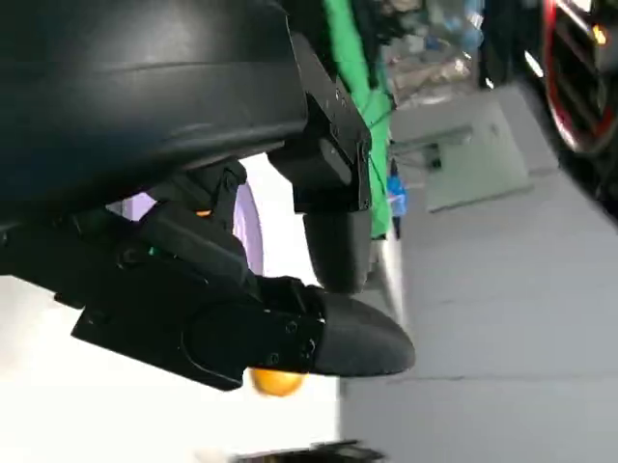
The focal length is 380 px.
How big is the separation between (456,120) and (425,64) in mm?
5361

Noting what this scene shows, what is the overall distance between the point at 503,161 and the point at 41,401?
1358 mm

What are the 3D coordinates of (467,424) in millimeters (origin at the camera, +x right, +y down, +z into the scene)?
(537, 674, 1317)

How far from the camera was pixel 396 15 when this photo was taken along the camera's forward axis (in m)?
1.04

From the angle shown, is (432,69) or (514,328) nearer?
(514,328)

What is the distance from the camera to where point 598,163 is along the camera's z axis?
368.9 cm

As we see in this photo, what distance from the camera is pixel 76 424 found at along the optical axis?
8.47 inches

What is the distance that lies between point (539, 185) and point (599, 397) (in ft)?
3.54

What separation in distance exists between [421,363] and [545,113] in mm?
4668

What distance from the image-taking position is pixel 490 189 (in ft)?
3.99

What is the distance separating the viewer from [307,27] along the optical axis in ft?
2.21

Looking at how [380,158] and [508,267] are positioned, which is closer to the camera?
[380,158]

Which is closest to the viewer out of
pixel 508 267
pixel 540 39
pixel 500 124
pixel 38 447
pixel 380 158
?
pixel 38 447

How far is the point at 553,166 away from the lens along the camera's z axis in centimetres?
206.0

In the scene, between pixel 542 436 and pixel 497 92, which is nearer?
pixel 542 436

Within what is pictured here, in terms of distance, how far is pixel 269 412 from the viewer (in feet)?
1.45

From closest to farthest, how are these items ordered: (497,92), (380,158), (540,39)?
1. (380,158)
2. (497,92)
3. (540,39)

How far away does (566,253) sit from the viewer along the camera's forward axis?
164.8 centimetres

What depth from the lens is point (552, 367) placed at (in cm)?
136.2

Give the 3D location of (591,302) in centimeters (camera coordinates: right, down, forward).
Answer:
(109.1, 27.5, 147.9)

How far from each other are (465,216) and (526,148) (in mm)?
699

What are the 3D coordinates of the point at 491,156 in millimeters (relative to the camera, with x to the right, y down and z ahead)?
(605, -263, 1296)

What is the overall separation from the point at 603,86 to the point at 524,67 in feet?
7.01
